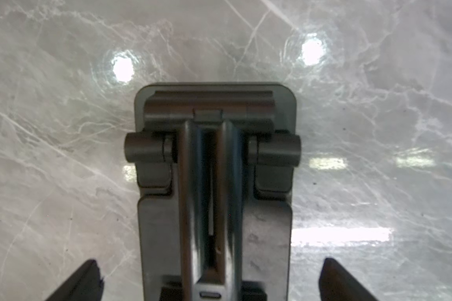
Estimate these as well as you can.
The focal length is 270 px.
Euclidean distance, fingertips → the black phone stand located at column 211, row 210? 2.1 centimeters.
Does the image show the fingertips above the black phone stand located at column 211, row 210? No.
